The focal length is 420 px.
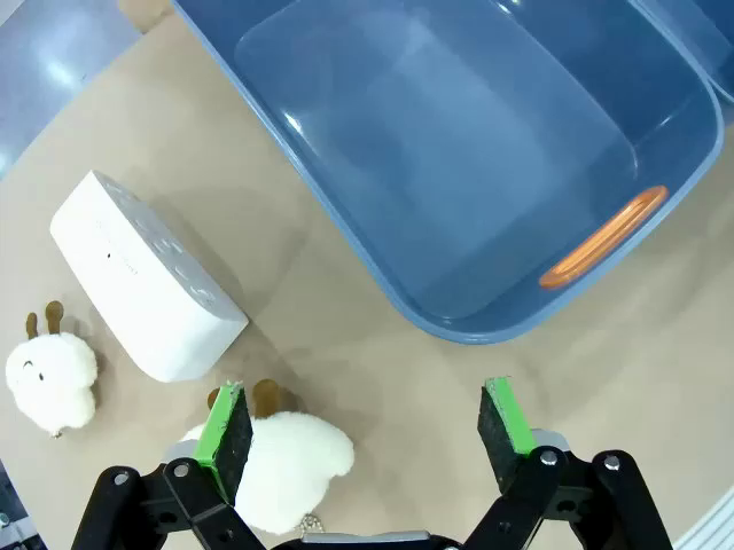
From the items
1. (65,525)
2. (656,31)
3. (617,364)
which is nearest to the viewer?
(656,31)

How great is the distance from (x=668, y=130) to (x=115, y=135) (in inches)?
15.48

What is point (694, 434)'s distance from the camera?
0.691 feet

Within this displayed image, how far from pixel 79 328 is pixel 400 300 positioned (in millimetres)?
262

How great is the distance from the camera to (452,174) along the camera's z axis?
0.243 metres

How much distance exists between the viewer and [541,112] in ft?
0.790

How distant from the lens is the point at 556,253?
230mm

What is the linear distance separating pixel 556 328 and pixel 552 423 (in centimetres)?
5.8

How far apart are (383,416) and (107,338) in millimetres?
204

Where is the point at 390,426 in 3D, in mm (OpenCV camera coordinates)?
(14, 86, 236)

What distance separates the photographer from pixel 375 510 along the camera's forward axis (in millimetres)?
230

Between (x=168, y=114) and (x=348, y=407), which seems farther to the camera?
(x=168, y=114)

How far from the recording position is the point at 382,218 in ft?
0.799

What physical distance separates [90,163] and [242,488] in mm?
277

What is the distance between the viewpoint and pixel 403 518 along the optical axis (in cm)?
22.8

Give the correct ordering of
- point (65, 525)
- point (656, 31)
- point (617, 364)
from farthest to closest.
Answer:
point (65, 525)
point (617, 364)
point (656, 31)

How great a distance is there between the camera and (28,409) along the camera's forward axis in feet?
0.751

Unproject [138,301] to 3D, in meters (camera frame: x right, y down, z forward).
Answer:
(-0.113, 0.010, 0.185)

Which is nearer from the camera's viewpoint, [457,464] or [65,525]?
[457,464]

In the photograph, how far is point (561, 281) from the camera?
160 mm

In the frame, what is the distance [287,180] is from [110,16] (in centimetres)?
173.3

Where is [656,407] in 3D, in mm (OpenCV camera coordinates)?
(190, 83, 218)

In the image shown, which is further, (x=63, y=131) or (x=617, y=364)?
(x=63, y=131)
